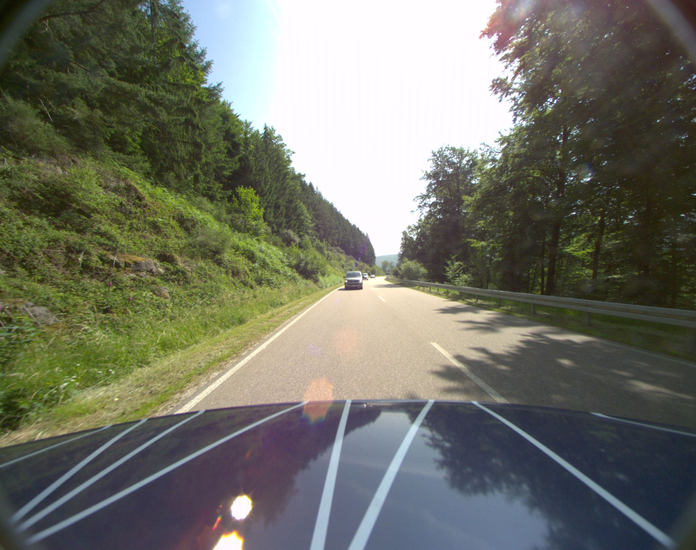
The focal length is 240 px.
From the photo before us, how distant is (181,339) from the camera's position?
6.47m

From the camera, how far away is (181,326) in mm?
7482

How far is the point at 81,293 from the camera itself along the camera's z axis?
7.19m

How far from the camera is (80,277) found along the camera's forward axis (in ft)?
25.3

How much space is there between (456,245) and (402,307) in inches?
1607

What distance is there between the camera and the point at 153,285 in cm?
927

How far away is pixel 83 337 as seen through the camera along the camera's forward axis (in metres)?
4.66

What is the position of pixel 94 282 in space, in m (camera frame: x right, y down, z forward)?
(-8.36, 0.15, 8.00)

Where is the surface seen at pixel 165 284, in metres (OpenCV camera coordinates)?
(-7.68, 0.28, 10.21)

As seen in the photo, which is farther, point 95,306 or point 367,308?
point 367,308

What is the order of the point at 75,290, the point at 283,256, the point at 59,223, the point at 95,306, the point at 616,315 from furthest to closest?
the point at 283,256
the point at 59,223
the point at 75,290
the point at 95,306
the point at 616,315

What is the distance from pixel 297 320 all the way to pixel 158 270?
6567 millimetres

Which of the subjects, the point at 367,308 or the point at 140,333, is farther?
the point at 367,308

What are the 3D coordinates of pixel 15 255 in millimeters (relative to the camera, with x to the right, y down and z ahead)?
(-8595, -576, 6294)

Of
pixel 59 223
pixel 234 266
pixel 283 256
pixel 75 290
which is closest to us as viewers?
pixel 75 290

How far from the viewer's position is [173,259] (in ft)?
37.1

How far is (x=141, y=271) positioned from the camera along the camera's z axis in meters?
9.25

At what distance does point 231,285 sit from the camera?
1501 centimetres

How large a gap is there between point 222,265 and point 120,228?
18.2 ft

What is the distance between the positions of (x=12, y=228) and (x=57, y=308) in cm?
351

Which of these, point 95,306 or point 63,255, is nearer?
point 95,306

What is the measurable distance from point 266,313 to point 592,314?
11.6 metres

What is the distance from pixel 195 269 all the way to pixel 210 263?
2.33 m
